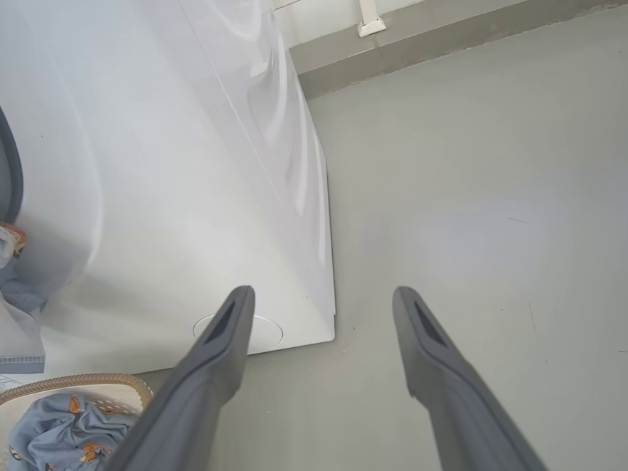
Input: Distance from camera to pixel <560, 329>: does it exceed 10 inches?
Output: yes
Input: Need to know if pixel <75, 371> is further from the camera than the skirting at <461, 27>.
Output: no
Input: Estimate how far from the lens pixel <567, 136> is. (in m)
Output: The depth is 0.520 meters.
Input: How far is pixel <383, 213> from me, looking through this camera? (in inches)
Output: Its depth is about 21.5 inches.
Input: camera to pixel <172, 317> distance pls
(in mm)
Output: Close to 369 millimeters.
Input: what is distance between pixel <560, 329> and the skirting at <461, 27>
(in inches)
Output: Just about 26.3 inches.
